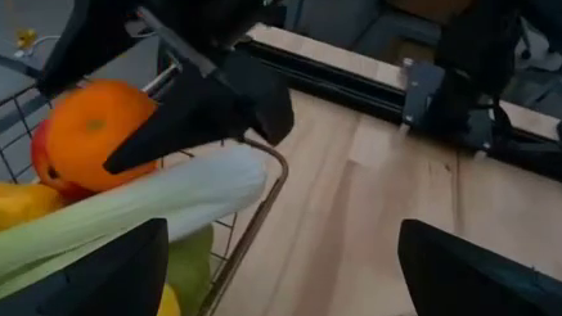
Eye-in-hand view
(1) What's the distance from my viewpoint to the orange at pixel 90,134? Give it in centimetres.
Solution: 24.5 centimetres
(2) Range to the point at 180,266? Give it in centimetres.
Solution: 28.8 centimetres
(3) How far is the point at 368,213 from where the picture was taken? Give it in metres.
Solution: 0.471 metres
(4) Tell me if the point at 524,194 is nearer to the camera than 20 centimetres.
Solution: No
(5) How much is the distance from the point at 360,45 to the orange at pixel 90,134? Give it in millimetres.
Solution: 2372 millimetres
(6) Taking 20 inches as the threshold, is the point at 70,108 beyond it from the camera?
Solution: No
